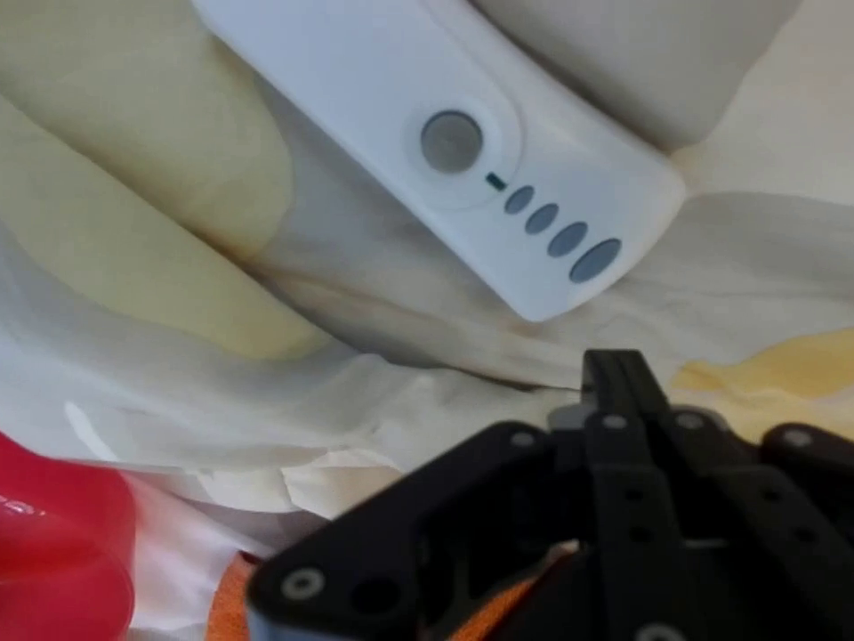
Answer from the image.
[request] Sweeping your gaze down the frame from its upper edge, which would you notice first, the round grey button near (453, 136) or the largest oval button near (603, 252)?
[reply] the round grey button
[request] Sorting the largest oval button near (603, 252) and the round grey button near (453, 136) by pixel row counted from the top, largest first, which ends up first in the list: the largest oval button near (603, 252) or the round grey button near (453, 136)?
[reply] the largest oval button
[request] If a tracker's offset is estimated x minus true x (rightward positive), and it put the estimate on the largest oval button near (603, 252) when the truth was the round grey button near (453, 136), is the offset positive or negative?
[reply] positive
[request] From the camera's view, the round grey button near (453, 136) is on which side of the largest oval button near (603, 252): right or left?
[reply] left
